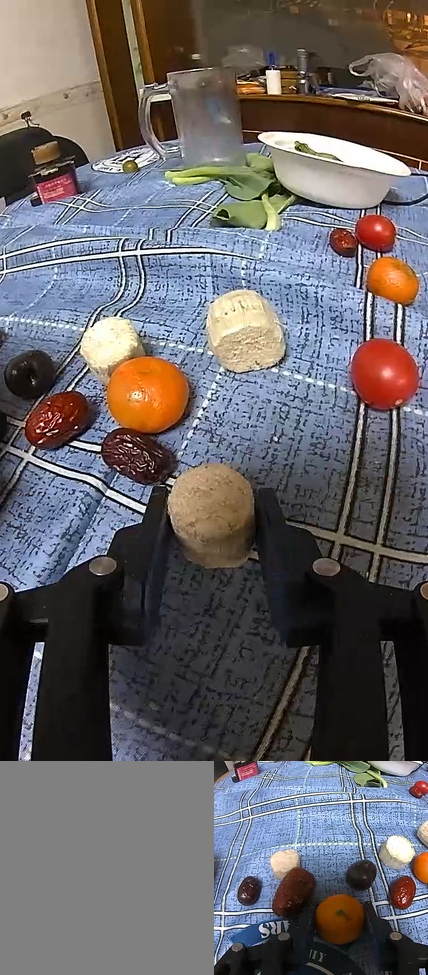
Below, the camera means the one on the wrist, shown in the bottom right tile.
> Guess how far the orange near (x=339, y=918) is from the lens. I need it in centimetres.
Somewhere near 9.7 cm.
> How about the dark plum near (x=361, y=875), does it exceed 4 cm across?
nope
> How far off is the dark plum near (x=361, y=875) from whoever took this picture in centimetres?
13.1 cm.
